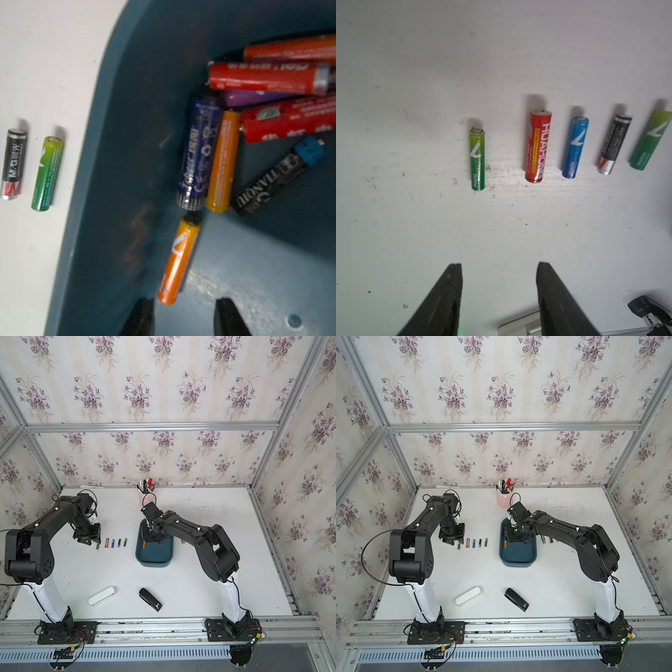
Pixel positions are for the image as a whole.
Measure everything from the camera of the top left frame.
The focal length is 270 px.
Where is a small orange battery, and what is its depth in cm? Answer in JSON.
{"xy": [178, 260], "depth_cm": 13.1}
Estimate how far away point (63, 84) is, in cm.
14.9
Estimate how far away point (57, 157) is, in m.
0.155
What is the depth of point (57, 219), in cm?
16.3
